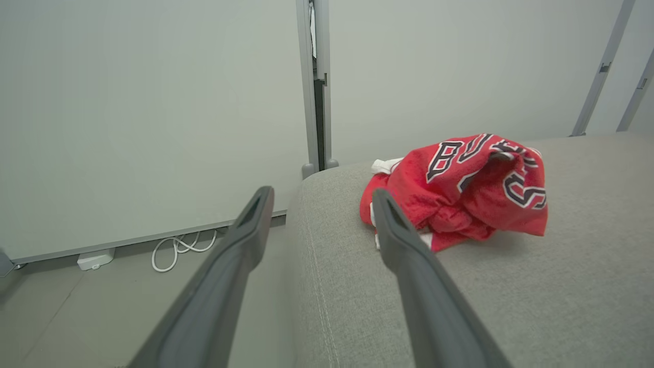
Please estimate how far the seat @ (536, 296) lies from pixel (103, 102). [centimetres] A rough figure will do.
85 centimetres
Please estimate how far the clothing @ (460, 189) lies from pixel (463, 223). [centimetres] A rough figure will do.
4 centimetres
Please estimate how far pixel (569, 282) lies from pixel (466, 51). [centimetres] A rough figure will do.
71 centimetres
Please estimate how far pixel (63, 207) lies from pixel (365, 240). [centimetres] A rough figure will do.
85 centimetres
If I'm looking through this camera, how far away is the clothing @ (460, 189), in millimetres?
245 millimetres
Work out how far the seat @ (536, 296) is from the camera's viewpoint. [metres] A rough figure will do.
0.23 metres
